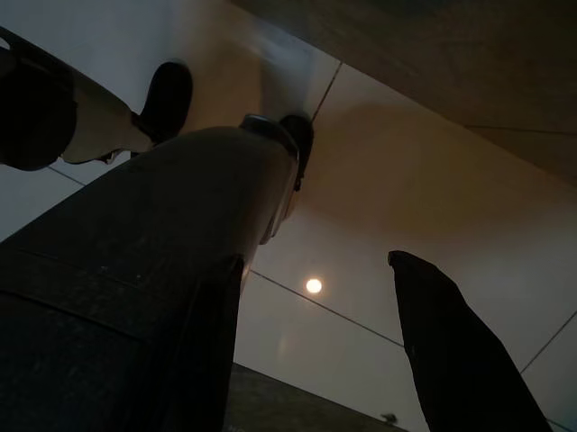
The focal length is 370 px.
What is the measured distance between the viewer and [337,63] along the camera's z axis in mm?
545

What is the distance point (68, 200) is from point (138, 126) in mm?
377

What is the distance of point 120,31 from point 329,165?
0.39 meters

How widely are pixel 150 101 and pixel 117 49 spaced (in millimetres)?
104

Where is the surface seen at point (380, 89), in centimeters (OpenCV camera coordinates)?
(14.1, -18.2, 56.0)

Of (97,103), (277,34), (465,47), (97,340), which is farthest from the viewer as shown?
(277,34)

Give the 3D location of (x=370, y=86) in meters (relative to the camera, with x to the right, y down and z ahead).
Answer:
(0.125, -0.186, 0.560)

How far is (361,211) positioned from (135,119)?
385 millimetres

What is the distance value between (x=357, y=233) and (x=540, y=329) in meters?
0.39

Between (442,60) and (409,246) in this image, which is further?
(409,246)

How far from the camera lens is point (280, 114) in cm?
59.1

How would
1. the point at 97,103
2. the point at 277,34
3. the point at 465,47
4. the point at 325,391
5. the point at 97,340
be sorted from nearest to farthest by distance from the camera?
the point at 97,340, the point at 465,47, the point at 97,103, the point at 277,34, the point at 325,391

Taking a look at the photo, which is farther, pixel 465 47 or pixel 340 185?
pixel 340 185

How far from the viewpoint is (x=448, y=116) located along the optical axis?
20.97 inches

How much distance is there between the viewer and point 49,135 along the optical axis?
0.30m

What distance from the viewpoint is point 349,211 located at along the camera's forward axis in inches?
25.12

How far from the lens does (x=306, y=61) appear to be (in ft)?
1.81

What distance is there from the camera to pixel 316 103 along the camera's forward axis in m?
0.58

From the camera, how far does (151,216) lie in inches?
4.79

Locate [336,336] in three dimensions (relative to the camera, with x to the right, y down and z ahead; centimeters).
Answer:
(9.3, 25.5, 71.6)

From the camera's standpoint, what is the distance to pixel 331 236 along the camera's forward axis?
0.66 m

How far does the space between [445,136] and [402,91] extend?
0.12 m

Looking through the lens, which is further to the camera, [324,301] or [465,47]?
[324,301]
